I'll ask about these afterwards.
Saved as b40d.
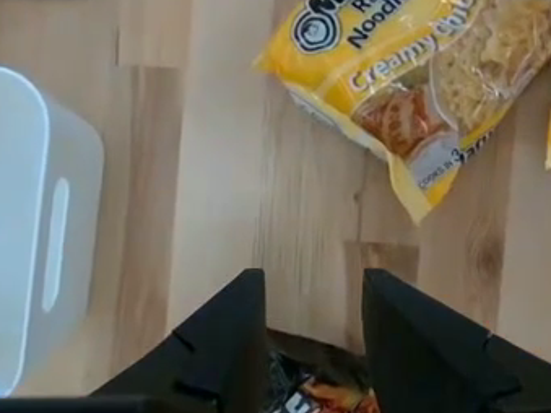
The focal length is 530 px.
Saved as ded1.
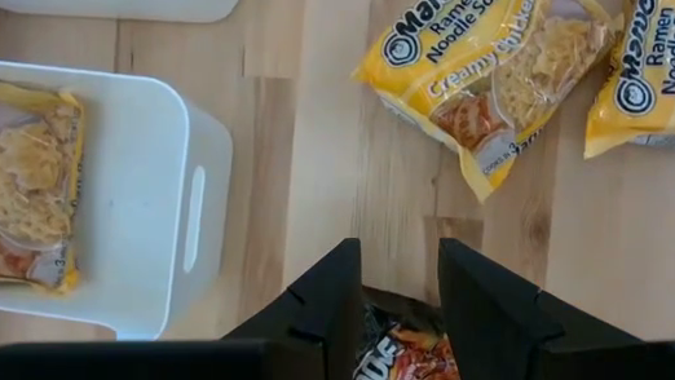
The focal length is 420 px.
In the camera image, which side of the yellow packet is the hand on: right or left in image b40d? left
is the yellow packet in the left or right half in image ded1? right
